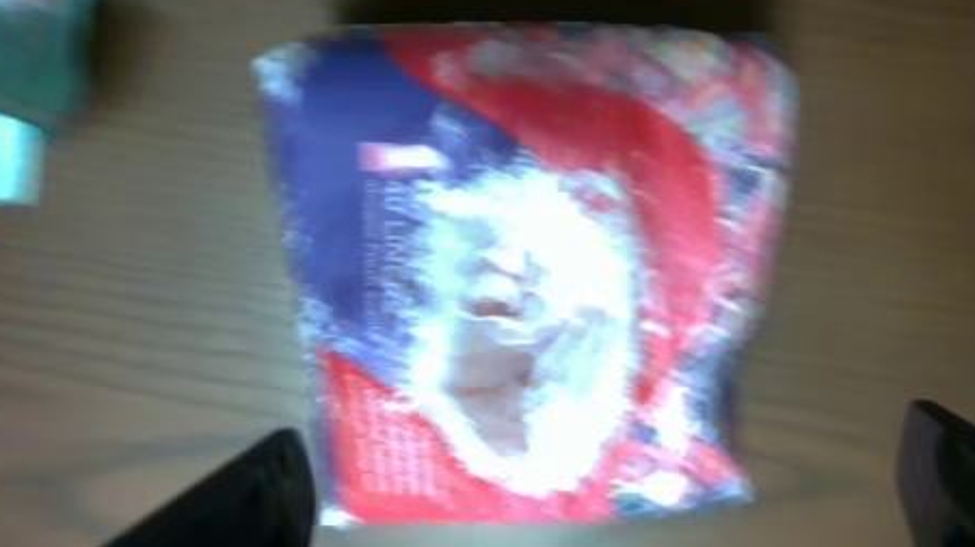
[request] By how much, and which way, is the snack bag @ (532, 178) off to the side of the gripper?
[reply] The left/right gap between the gripper fingers and the snack bag @ (532, 178) measures 1.2 centimeters to the left.
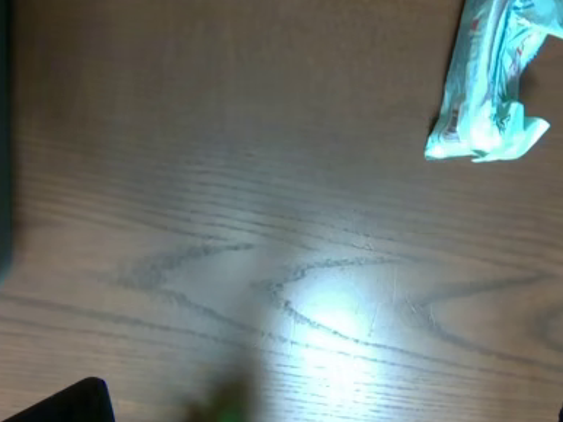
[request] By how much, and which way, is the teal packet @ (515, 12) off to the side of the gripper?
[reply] The left/right gap between the gripper fingers and the teal packet @ (515, 12) measures 9.6 centimeters to the right.
